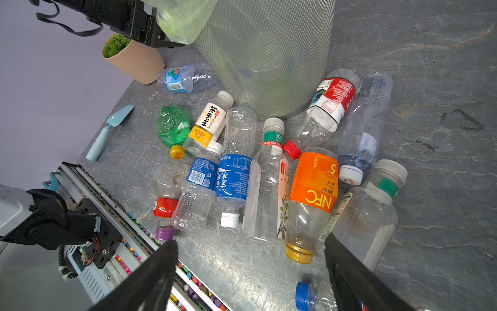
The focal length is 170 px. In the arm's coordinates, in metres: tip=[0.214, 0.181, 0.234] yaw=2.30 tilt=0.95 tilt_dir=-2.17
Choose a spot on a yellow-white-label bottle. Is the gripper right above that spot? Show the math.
Yellow-white-label bottle: at (207, 124)
Going straight down, the gripper lands at: (290, 241)
Error right in the picture ≈ -0.151 m
Error up in the picture ≈ 0.212 m
Picture right, in the arm's axes = (cos(yaw), sin(yaw)) = (cos(2.30), sin(2.30)) = (-0.666, 0.746)
Picture up, in the arm's axes = (-sin(yaw), cos(yaw)) = (-0.746, -0.666)
Move = error right × picture right + error up × picture up = -0.151 × (-0.666, 0.746) + 0.212 × (-0.746, -0.666) = (-0.058, -0.254) m
Target = tip + move = (0.214, 0.181) + (-0.058, -0.254) = (0.156, -0.073) m
Length of the move = √((-0.058)² + (-0.254)²) = 0.261 m
Lined up (within 0.02 m)? 0.261 ≥ 0.02, so no
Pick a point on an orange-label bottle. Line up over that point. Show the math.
Orange-label bottle: at (314, 185)
Going straight down, the gripper lands at: (290, 241)
Error right in the picture ≈ 0.045 m
Error up in the picture ≈ 0.070 m
Picture right, in the arm's axes = (cos(yaw), sin(yaw)) = (cos(2.30), sin(2.30)) = (-0.666, 0.746)
Picture up, in the arm's axes = (-sin(yaw), cos(yaw)) = (-0.746, -0.666)
Move = error right × picture right + error up × picture up = 0.045 × (-0.666, 0.746) + 0.070 × (-0.746, -0.666) = (-0.082, -0.013) m
Target = tip + move = (0.214, 0.181) + (-0.082, -0.013) = (0.132, 0.168) m
Length of the move = √((-0.082)² + (-0.013)²) = 0.083 m
Lined up before the move (within 0.02 m)? 0.083 ≥ 0.02, so no
